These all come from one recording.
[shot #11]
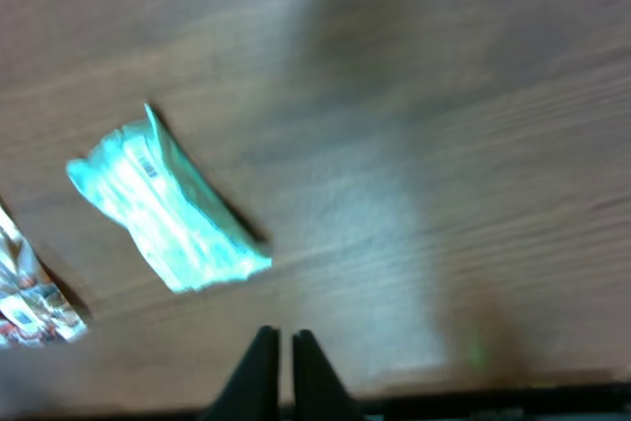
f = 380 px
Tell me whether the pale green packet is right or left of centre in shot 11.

Left

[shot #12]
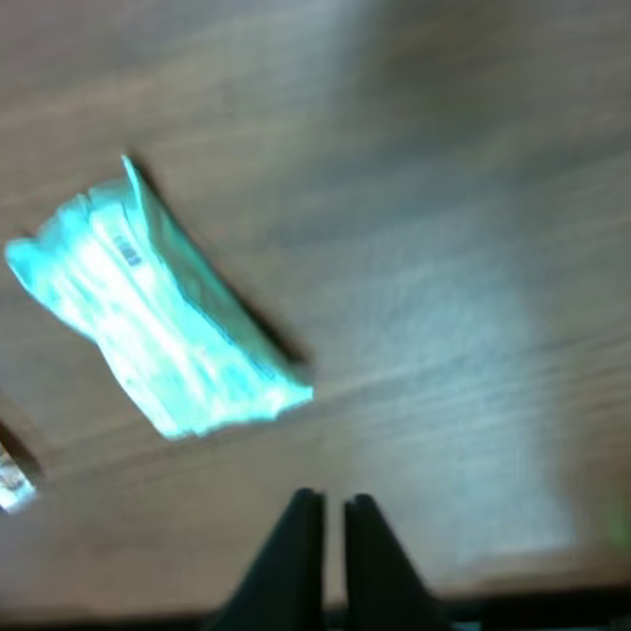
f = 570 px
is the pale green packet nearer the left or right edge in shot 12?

Left

